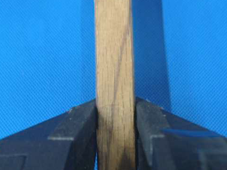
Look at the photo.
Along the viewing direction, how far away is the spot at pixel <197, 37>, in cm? 18.3 centimetres.
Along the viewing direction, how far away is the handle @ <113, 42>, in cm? 14.0 centimetres.
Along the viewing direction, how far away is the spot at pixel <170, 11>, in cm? 18.9 centimetres.
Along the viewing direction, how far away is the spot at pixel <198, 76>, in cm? 17.8 centimetres.
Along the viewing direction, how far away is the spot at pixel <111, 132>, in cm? 13.5 centimetres.
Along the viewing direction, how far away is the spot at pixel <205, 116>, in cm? 17.2 centimetres.
